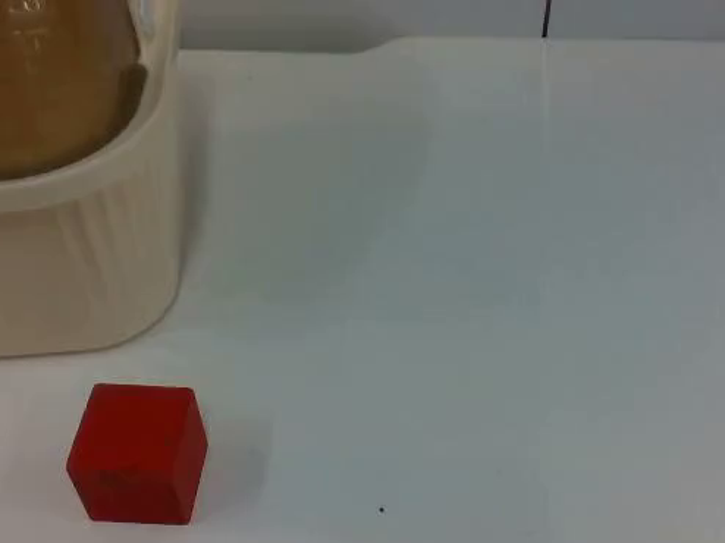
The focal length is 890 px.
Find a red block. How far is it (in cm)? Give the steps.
Position in the image: (138, 448)
Edges: (134, 521), (140, 386)
Apparent size = √((140 − 134)² + (521 − 386)²) = 135 px
Physical size ≈ 6.6 cm
Distance = focal length × physical size ÷ apparent size = 890 × 6.6 ÷ 135 = 43.5 cm
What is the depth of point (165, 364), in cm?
50.7
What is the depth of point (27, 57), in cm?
39.3
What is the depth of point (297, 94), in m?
0.682
